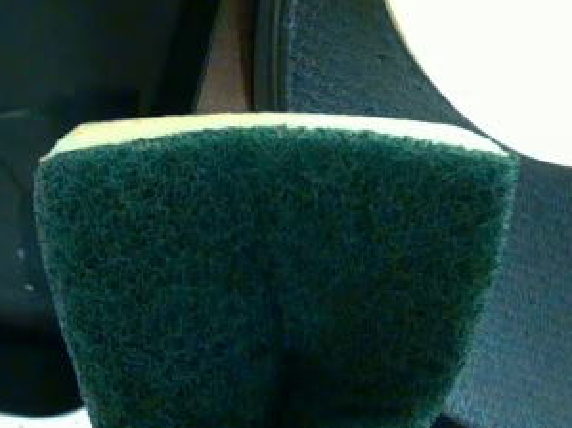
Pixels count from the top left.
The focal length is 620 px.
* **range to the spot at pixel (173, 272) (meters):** 0.07
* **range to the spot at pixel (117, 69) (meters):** 0.20
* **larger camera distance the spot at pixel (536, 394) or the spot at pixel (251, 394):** spot at pixel (536, 394)
